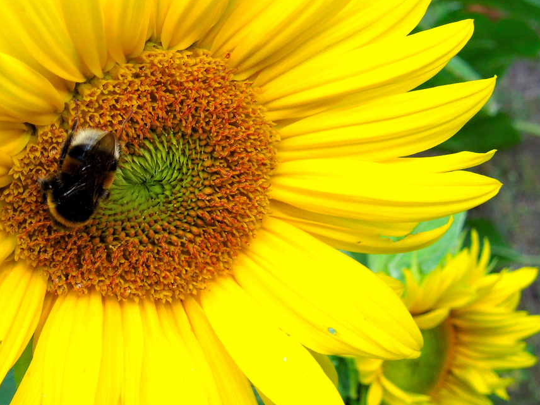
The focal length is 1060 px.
The bumblebee at (81,175) and the sunflower at (454,356) sit about 6 in from each other.
As the crow flies, the orange disc florets at (154,179) to the yellow petal at (378,190) is 2 in.
Measured point to point, pixel (66,127) and pixel (354,334) are 3 in apart.
By my estimate, the bumblebee is 9 in from the camera.
